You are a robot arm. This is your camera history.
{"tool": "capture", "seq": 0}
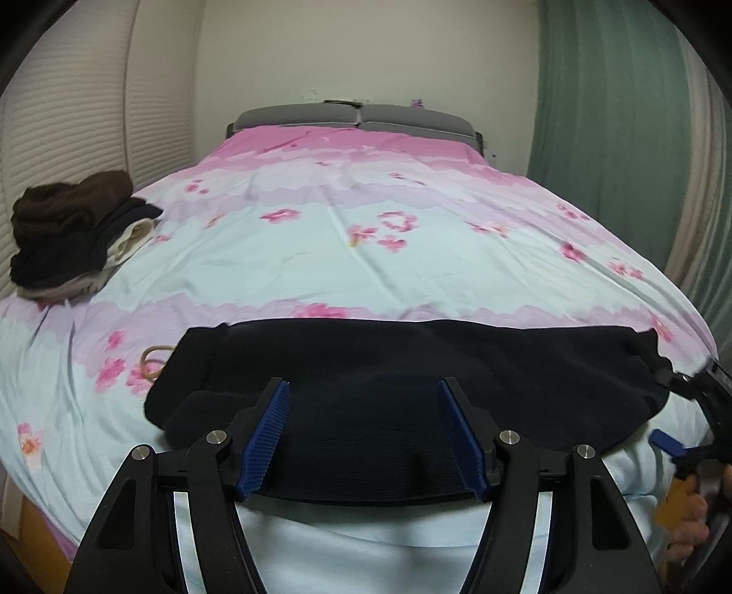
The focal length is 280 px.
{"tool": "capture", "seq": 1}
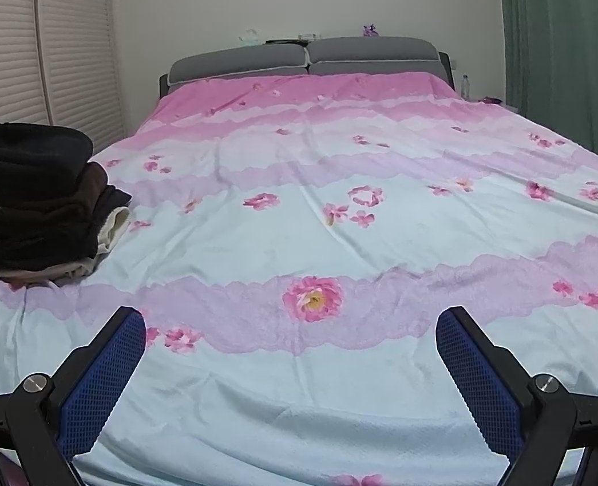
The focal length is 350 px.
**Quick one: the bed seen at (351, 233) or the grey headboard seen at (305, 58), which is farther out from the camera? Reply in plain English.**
The grey headboard, by depth.

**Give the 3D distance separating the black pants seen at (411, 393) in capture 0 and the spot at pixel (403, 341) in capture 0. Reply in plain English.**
Looks like 6.7 centimeters.

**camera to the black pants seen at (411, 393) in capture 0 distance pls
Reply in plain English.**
It's about 16.3 centimeters away.

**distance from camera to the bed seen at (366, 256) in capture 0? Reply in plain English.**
That's 37.7 centimeters.

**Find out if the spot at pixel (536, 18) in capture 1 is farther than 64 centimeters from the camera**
Yes.

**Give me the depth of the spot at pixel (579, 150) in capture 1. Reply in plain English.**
That's 73.1 centimeters.

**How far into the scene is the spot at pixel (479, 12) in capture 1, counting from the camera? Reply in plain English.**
It's about 196.1 centimeters away.

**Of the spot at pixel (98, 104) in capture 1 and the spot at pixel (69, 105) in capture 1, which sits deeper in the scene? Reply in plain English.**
My answer is the spot at pixel (98, 104) in capture 1.

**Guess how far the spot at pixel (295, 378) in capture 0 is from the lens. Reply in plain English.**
It's roughly 18.7 centimeters from the lens.

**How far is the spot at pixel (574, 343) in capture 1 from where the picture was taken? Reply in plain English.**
That's 30.6 centimeters.

